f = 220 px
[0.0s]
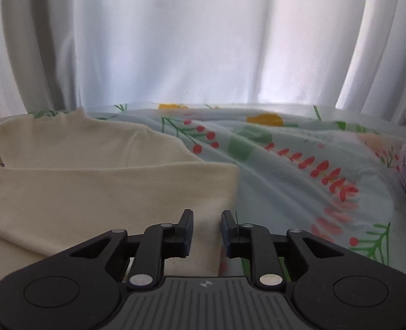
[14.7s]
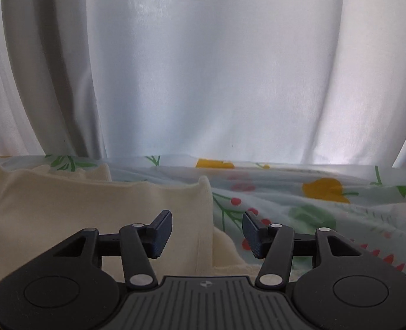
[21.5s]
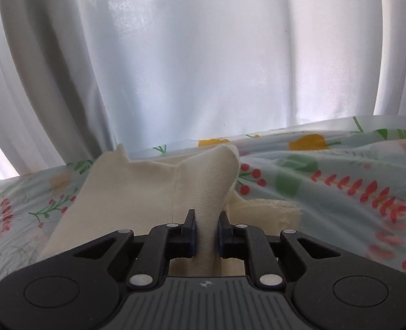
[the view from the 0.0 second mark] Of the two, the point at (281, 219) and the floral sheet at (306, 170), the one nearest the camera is the point at (281, 219).
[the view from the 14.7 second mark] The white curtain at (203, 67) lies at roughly 256 mm from the camera.
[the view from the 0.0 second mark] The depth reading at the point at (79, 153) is 244 mm.
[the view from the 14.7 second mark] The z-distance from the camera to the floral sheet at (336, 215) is 207 mm.
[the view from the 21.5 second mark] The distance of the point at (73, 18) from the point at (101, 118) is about 192 mm.
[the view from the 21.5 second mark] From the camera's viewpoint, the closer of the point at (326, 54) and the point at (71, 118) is the point at (326, 54).
